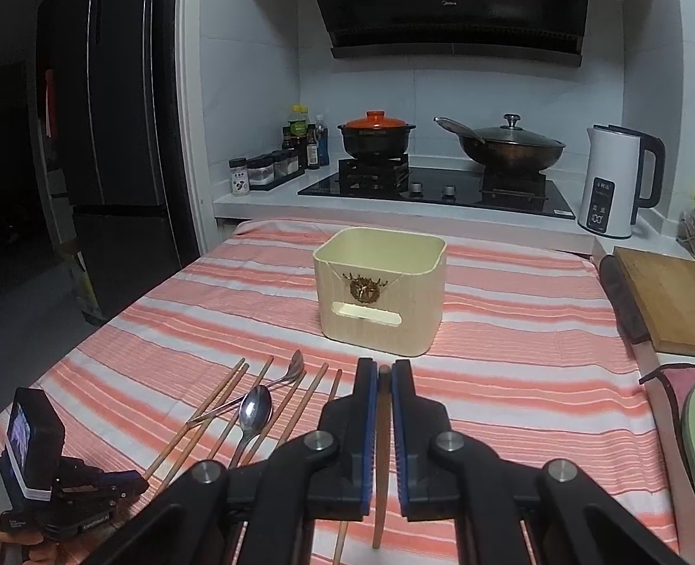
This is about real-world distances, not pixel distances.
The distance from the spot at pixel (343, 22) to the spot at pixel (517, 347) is 115.7 cm.
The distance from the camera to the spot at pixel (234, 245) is 85.1 cm.
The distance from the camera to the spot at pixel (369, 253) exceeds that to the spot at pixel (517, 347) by 10.2 cm.
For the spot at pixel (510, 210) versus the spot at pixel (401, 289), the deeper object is the spot at pixel (510, 210).
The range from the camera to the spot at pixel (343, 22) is 101.5 cm.
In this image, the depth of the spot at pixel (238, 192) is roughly 104.9 cm.
